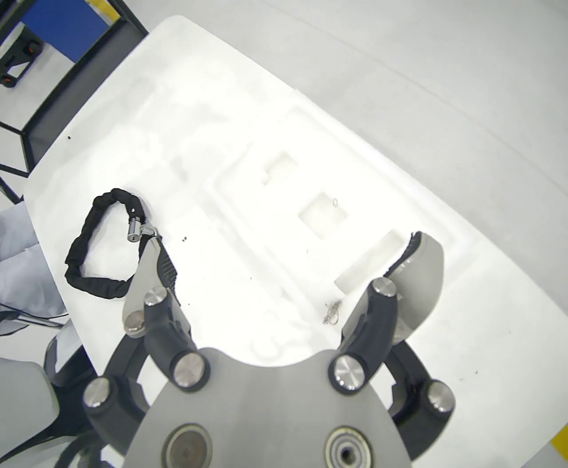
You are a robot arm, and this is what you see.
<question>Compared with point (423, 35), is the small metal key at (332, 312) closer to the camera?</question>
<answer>Yes</answer>
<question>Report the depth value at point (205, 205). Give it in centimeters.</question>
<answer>Around 35.9 centimeters</answer>
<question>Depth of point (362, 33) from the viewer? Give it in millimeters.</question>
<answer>Around 999 millimeters</answer>
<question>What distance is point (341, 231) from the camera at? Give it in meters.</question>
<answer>Around 0.268 meters</answer>
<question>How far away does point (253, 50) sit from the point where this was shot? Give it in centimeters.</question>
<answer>Around 114.3 centimeters</answer>
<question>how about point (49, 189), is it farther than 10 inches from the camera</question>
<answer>Yes</answer>
